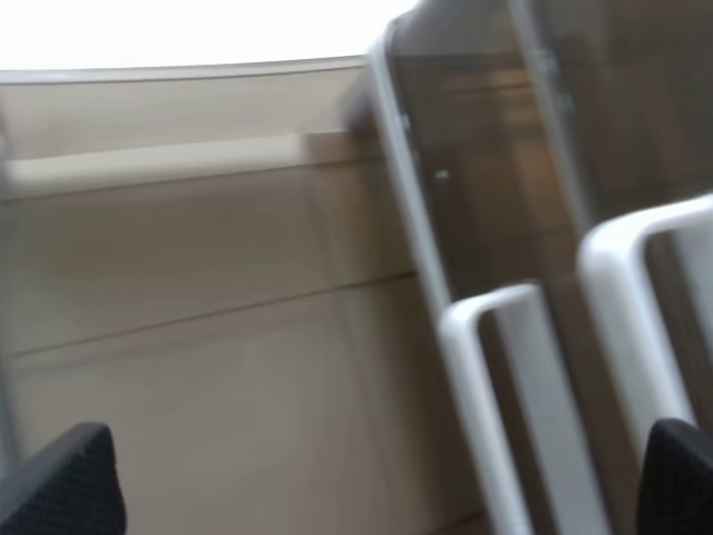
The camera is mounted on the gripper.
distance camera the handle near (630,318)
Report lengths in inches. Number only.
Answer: 5.2
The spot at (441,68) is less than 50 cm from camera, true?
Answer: yes
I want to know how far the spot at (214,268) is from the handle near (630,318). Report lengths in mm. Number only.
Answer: 228
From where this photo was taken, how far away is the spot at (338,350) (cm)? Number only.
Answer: 34.3
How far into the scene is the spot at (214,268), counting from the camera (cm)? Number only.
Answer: 32.4
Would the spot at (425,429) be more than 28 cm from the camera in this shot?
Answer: yes
